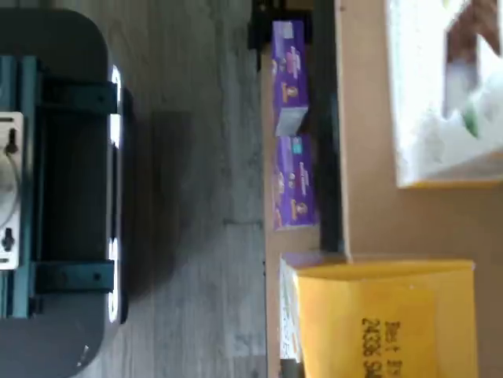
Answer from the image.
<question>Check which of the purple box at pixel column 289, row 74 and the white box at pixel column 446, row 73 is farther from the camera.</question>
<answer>That's the purple box.</answer>
